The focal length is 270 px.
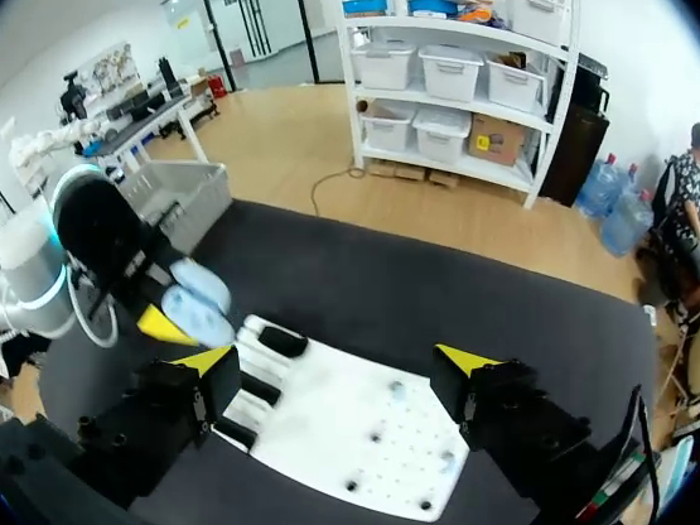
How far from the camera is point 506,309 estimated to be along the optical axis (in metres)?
0.299

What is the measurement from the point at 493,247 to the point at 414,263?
109.4 cm

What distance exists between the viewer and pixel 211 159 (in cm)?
208.5

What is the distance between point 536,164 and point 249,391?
6.060 feet

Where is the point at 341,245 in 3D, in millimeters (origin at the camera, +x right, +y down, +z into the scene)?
(-13, -25, 386)

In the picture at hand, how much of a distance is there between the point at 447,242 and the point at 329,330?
3.645ft

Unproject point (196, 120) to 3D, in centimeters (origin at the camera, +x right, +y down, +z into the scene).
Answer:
(-194.9, -180.0, 262.7)

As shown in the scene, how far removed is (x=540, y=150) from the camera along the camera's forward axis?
113.6cm

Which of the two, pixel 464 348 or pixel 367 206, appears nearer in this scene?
pixel 464 348

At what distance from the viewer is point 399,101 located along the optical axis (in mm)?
1436

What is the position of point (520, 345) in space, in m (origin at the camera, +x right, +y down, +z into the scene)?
(0.210, 0.103, 0.269)

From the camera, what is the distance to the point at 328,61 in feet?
8.781

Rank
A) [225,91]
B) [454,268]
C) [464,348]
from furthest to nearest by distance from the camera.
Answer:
[225,91] > [454,268] > [464,348]

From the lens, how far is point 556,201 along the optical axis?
135.0cm

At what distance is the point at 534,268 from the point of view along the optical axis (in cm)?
113.3

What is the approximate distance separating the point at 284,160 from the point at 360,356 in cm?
187.4

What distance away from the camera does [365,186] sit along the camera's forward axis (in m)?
1.593

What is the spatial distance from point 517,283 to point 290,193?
1527 mm

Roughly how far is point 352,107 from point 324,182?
521 mm

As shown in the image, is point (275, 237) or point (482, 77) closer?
point (275, 237)

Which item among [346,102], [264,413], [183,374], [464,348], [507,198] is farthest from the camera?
[346,102]

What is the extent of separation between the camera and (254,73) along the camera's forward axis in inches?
119.81

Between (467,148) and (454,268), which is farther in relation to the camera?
(467,148)
